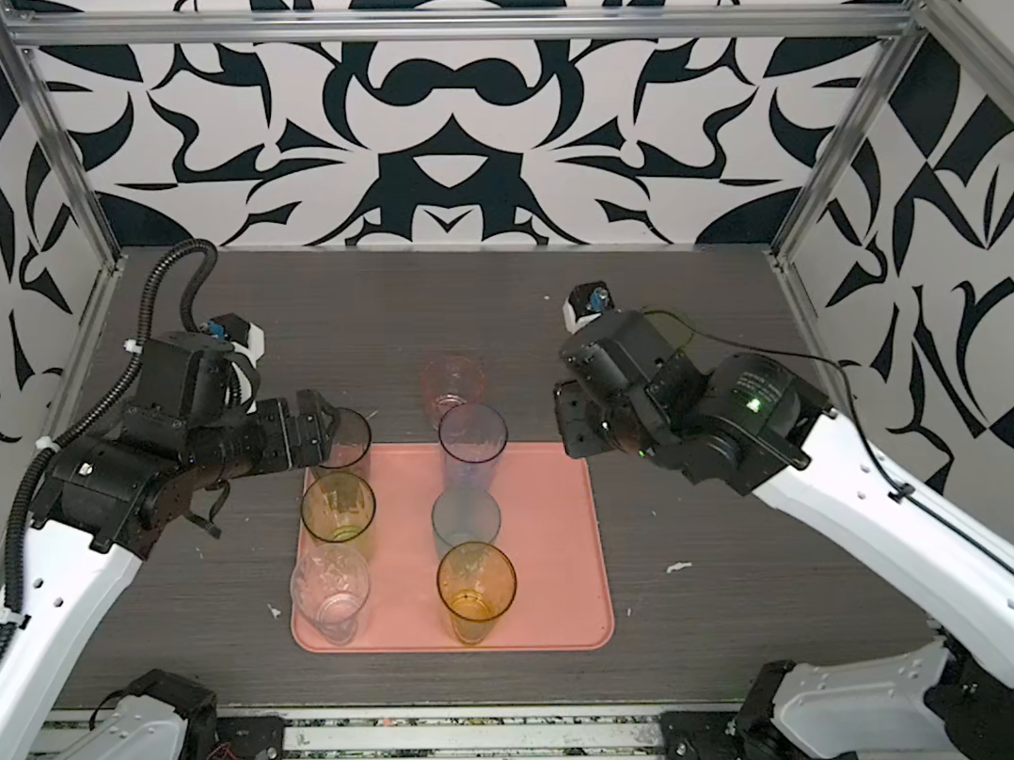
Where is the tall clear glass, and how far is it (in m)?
(331, 593), 0.850 m
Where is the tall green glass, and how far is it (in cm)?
(337, 507), 87.2 cm
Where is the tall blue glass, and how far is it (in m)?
(470, 466), 0.862 m
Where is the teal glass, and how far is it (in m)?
(459, 514), 0.850 m
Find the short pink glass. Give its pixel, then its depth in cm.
(451, 387), 103.7 cm
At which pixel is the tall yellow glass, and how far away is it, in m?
(471, 592), 0.854 m
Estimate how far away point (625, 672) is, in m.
0.811
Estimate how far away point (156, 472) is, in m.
0.476
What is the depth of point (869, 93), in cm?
103.0
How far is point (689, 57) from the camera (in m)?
1.023
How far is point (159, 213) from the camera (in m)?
1.221
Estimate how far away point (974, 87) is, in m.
0.834
